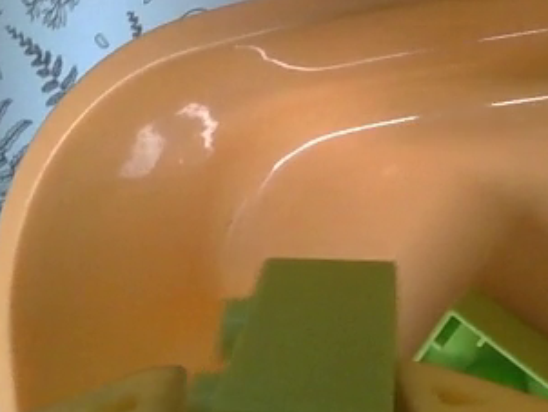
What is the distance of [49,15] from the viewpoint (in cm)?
19.4

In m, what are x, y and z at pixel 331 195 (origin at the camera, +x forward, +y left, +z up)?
(0.161, -0.013, 0.003)

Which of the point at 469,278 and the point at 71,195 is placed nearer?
the point at 71,195

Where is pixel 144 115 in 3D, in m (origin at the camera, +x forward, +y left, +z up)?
(0.116, 0.021, 0.015)

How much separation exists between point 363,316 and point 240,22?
4.5 cm

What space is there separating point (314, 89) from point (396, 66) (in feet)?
0.055

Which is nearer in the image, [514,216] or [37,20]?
[514,216]

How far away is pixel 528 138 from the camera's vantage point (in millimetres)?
141

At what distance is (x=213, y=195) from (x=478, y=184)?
5.6 centimetres

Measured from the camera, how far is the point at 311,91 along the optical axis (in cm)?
14.2

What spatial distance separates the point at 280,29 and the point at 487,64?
0.054 metres

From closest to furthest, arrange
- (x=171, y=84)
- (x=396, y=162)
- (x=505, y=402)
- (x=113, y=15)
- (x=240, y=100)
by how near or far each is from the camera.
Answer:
(x=505, y=402)
(x=171, y=84)
(x=240, y=100)
(x=396, y=162)
(x=113, y=15)

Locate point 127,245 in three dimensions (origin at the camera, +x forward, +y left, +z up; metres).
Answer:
(0.137, 0.028, -0.007)

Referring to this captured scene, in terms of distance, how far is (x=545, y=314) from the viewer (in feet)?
0.474

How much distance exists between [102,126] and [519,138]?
0.082 m

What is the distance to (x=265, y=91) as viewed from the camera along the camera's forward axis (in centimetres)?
13.3

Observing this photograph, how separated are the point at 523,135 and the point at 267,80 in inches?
2.13

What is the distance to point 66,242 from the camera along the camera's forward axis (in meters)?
0.124

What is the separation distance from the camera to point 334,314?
9.0cm

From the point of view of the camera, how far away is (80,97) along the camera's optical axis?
0.111 metres

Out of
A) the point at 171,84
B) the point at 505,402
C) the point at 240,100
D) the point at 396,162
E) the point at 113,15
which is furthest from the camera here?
the point at 113,15

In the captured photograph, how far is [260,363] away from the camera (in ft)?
0.270

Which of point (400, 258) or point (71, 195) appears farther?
point (400, 258)
